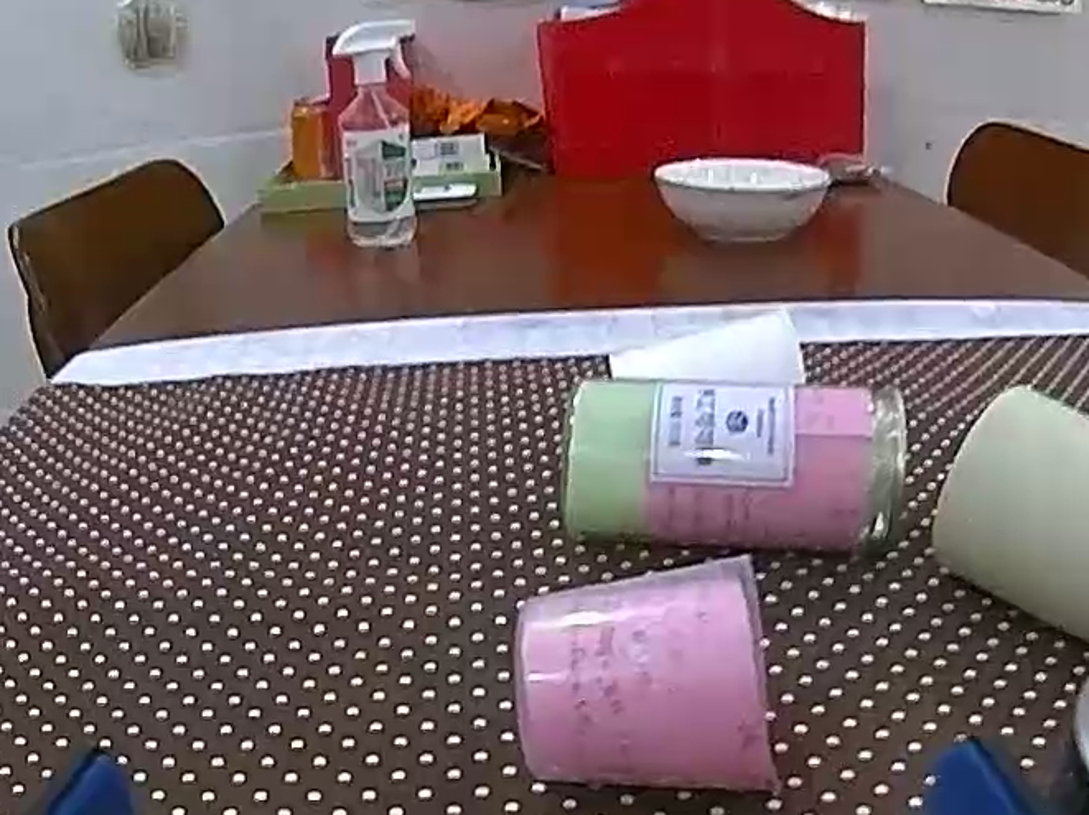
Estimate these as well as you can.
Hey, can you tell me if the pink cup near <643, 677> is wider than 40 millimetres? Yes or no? yes
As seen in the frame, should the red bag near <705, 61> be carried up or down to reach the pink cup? down
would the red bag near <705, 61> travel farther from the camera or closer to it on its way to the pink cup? closer
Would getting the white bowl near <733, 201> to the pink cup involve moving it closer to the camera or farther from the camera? closer
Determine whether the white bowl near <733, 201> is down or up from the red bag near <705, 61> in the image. down
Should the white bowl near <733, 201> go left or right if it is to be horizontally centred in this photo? left
